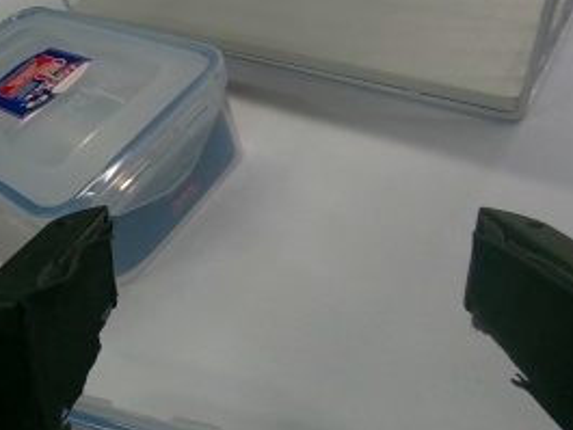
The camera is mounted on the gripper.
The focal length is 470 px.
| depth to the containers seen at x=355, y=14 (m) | 0.329 |
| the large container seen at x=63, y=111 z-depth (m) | 0.223 |
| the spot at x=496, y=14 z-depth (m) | 0.303 |
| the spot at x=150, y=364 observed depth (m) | 0.213 |
